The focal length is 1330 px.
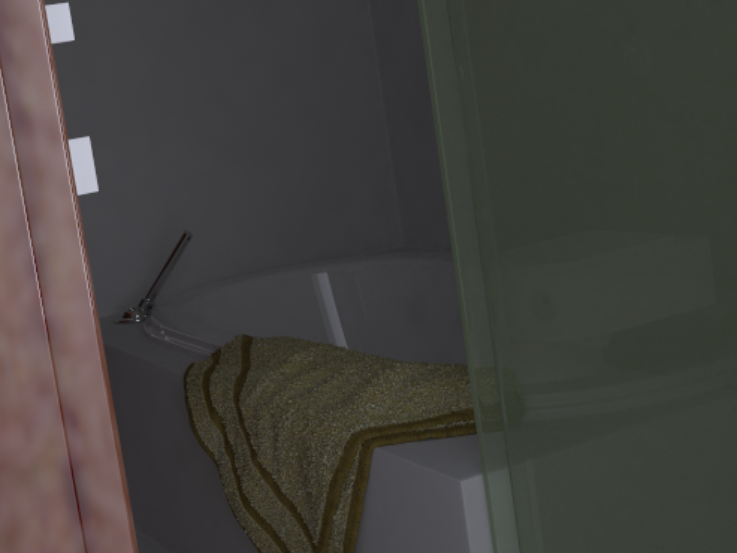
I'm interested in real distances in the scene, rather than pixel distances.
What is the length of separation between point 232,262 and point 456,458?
1749mm

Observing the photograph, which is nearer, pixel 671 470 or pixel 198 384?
pixel 671 470

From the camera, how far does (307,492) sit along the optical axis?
7.22 ft

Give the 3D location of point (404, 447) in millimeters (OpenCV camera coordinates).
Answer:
(51, 254, 2001)

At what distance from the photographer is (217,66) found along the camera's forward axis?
11.5ft

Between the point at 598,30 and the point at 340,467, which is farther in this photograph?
the point at 340,467

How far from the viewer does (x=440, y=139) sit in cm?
174

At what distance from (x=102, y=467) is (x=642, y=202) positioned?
40.1 inches

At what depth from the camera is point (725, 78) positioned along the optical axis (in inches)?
53.3

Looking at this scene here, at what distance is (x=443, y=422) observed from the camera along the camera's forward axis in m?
2.04

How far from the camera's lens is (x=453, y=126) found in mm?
1750

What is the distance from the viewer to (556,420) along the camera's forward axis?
1.72 m

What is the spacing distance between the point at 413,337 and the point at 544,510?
1.67 meters

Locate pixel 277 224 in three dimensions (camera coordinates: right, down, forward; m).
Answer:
(-0.25, -0.14, 3.64)

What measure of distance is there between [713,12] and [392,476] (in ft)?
2.96

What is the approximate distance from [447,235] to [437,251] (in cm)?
6

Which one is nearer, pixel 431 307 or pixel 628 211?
pixel 628 211

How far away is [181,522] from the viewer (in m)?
2.84

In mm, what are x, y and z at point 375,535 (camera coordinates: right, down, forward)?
(9, 399, 2075)

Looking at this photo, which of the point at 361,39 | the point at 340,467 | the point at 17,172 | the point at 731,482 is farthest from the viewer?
the point at 361,39

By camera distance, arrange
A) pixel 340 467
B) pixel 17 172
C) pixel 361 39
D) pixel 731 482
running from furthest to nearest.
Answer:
pixel 361 39 → pixel 340 467 → pixel 731 482 → pixel 17 172

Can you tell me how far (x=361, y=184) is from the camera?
148 inches
